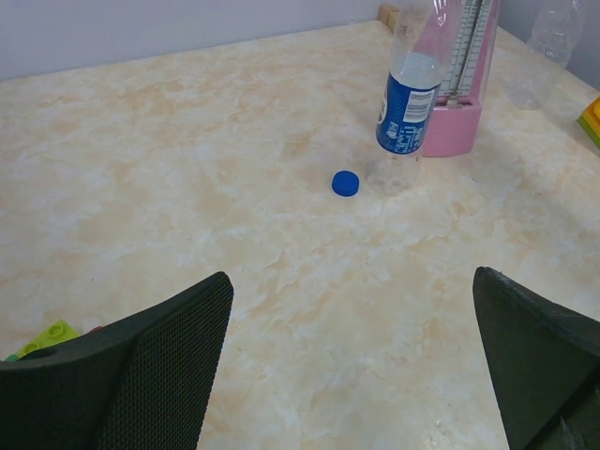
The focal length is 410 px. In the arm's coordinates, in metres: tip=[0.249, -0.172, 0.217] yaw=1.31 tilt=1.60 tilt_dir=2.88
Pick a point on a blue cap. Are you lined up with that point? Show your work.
Blue cap: at (345, 185)
Where the gripper would land, going straight down: (319, 432)
Gap right in the picture: about 0.015 m
Gap up in the picture: about 0.248 m
Picture right, in the arm's axes = (cos(yaw), sin(yaw)) = (cos(1.31), sin(1.31)) = (0.258, 0.966)
Picture up, in the arm's axes = (-sin(yaw), cos(yaw)) = (-0.966, 0.258)
Move = gap right * picture right + gap up * picture up = 0.015 * (0.258, 0.966) + 0.248 * (-0.966, 0.258) = (-0.236, 0.078) m
New position = tip + move = (0.249, -0.172) + (-0.236, 0.078) = (0.013, -0.094) m
Length of the move = sqrt((-0.236)^2 + 0.078^2) = 0.249 m
Lined up (within 0.02 m)? 0.249 >= 0.02, so no
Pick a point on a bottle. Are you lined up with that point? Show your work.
Bottle: at (427, 22)
Where the gripper would land, going straight down: (319, 432)
Gap right in the picture: about 0.061 m
Gap up in the picture: about 0.250 m
Picture right, in the arm's axes = (cos(yaw), sin(yaw)) = (cos(1.31), sin(1.31)) = (0.258, 0.966)
Picture up, in the arm's axes = (-sin(yaw), cos(yaw)) = (-0.966, 0.258)
Move = gap right * picture right + gap up * picture up = 0.061 * (0.258, 0.966) + 0.250 * (-0.966, 0.258) = (-0.226, 0.123) m
New position = tip + move = (0.249, -0.172) + (-0.226, 0.123) = (0.023, -0.049) m
Length of the move = sqrt((-0.226)^2 + 0.123^2) = 0.257 m
Lined up (within 0.02 m)? 0.257 >= 0.02, so no
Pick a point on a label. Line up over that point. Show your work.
Label: at (409, 102)
Where the gripper would land, going straight down: (319, 432)
Gap right in the picture: about 0.059 m
Gap up in the picture: about 0.239 m
Picture right, in the arm's axes = (cos(yaw), sin(yaw)) = (cos(1.31), sin(1.31)) = (0.258, 0.966)
Picture up, in the arm's axes = (-sin(yaw), cos(yaw)) = (-0.966, 0.258)
Move = gap right * picture right + gap up * picture up = 0.059 * (0.258, 0.966) + 0.239 * (-0.966, 0.258) = (-0.216, 0.119) m
New position = tip + move = (0.249, -0.172) + (-0.216, 0.119) = (0.033, -0.053) m
Length of the move = sqrt((-0.216)^2 + 0.119^2) = 0.247 m
Lined up before the move (within 0.02 m)? 0.247 >= 0.02, so no
